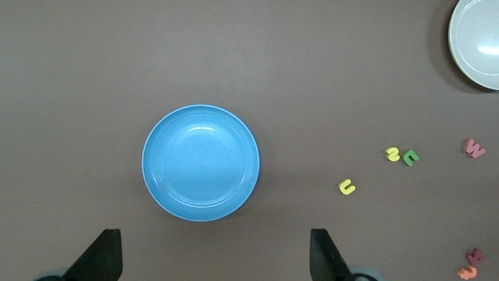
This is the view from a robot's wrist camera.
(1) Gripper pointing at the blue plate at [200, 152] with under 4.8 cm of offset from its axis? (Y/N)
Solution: N
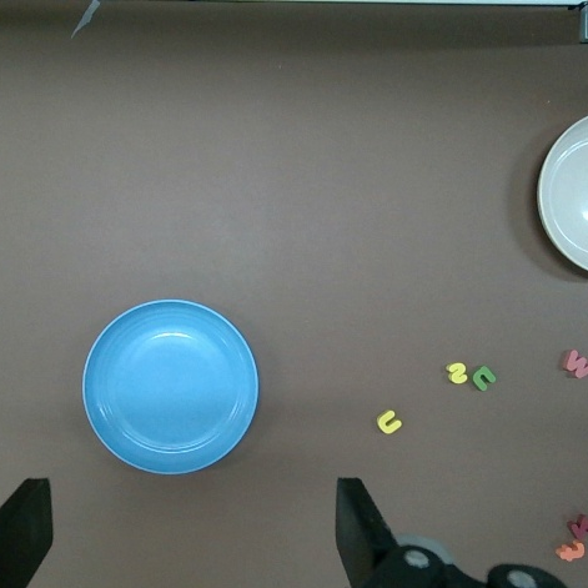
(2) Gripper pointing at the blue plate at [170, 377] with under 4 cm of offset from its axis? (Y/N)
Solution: N
